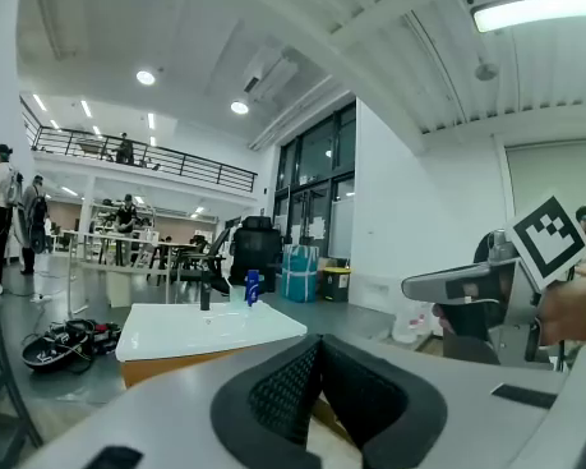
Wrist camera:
**How far does the surface at (448, 122) lie from the point of view of this shot? A rough figure will do.**
Roughly 1.8 metres from the viewpoint.

**Q: distance between the blue bottle seen at (253, 288) and the surface at (180, 132)? A rough figure will do.**
Just about 6.7 metres.

**Between the surface at (365, 99) and the surface at (169, 284), how far is it? A rough figure will do.**
Approximately 2.7 metres.

**For this image, determine the depth of the blue bottle seen at (253, 288). A rough figure will do.**
It's about 0.9 metres away.

**Range to the surface at (188, 348)? A rough figure will do.**
0.5 metres from the camera.

**How far away does the surface at (180, 132) sit from the point where this was shot? A rough figure will do.**
5.4 metres, roughly.

**Farther one, the surface at (172, 123) or the surface at (169, 284)?**
I think the surface at (172, 123).

